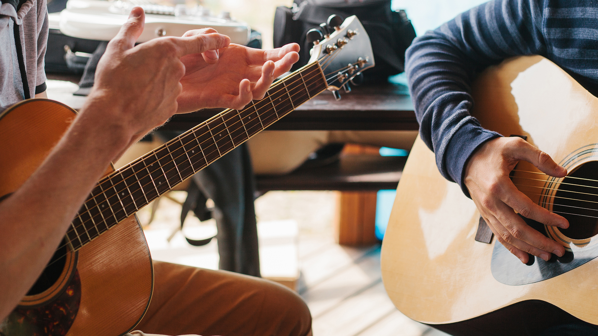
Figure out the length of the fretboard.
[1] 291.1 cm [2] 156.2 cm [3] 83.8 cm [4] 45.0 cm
4
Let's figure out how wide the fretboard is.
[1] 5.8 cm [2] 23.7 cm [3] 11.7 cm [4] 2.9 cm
1
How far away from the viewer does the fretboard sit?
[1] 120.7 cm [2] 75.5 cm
2
